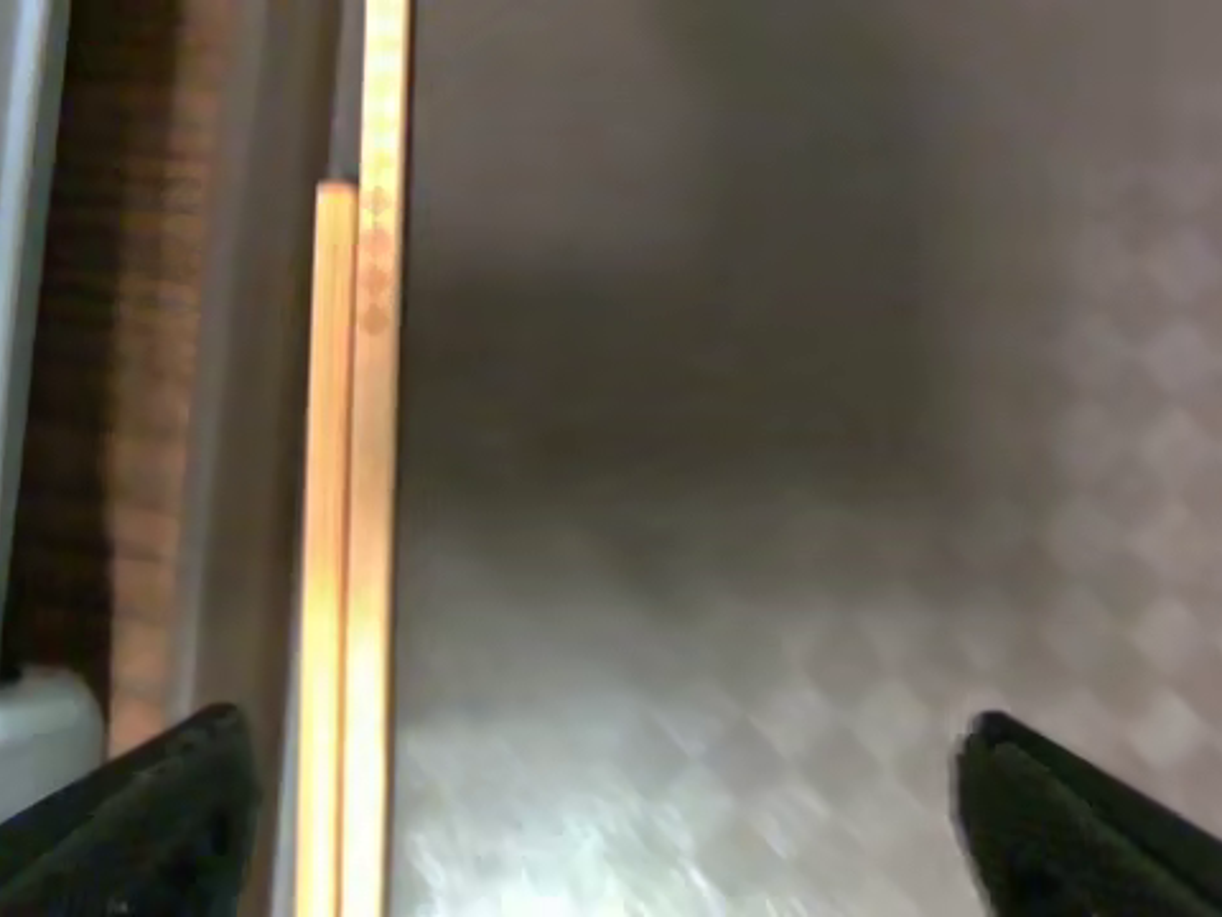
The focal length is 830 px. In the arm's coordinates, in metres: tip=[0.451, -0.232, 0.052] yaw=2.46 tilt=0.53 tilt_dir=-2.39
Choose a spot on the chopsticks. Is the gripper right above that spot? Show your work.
Chopsticks: at (357, 510)
Where the gripper would land: (581, 665)
Offset right in the image ≈ -0.040 m
Offset up in the image ≈ 0.028 m
Image right, in the arm's axes = (cos(yaw), sin(yaw)) = (cos(2.46), sin(2.46)) = (-0.777, 0.630)
Image up, in the arm's axes = (-sin(yaw), cos(yaw)) = (-0.630, -0.777)
Move = offset right × image right + offset up × image up = -0.040 × (-0.777, 0.630) + 0.028 × (-0.630, -0.777) = (0.013, -0.047) m
Target = tip + move = (0.451, -0.232) + (0.013, -0.047) = (0.464, -0.279) m
Distance to move = √(0.013² + (-0.047)²) = 0.049 m
Lined up (within 0.02 m)? 0.049 ≥ 0.02, so no
